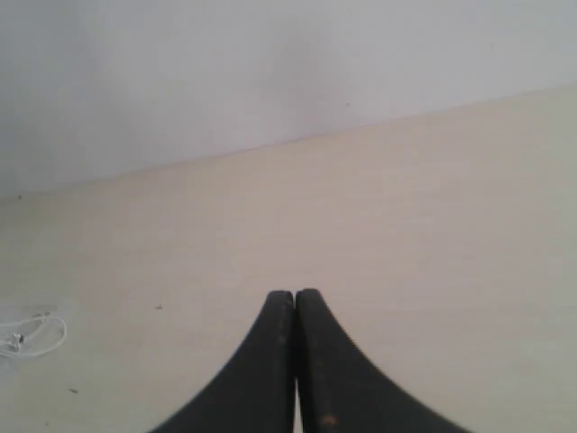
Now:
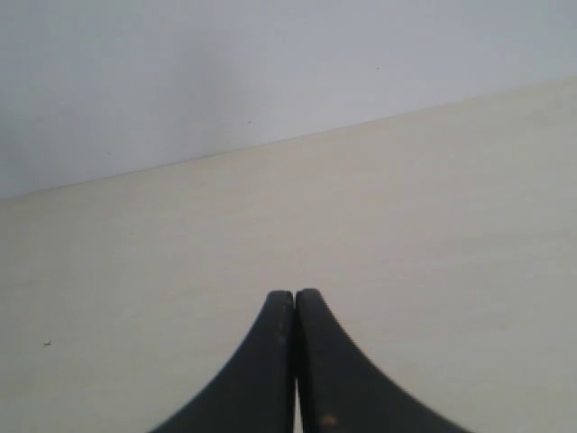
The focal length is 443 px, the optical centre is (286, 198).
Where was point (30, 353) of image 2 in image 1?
[145, 314]
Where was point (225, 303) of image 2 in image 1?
[324, 284]
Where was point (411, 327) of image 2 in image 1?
[528, 326]
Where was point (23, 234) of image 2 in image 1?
[138, 206]
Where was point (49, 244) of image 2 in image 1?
[160, 217]
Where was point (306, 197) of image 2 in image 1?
[407, 182]
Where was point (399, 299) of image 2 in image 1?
[515, 296]
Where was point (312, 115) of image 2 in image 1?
[416, 96]
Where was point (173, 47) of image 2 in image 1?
[277, 29]
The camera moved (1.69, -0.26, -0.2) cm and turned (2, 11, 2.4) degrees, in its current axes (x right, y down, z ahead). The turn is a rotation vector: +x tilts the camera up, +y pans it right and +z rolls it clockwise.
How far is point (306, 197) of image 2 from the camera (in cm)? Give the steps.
In image 1: (407, 182)
Lens distortion: small
Corrected for the turn = (407, 182) rotated by (-2, -11, -2.4) degrees = (319, 195)
Shift in x = 319 - 306 = 13 px
Pixels from centre = 319 - 286 = 33 px
Depth = (focal length × move right - pixels from centre × move ahead) / shift = (443 × 1.69 - 33 × (-0.2)) / 13 = (748.67 - (-6.6)) / 13 = 755.27 / 13 = 58.1 cm
